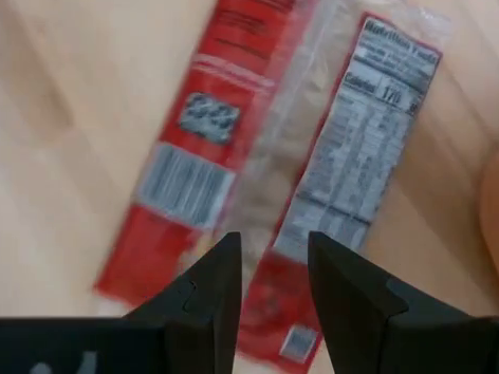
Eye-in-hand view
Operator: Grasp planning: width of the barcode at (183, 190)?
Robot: I'd put it at 3.7 centimeters.
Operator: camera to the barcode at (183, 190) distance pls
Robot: Somewhere near 14.8 centimeters.
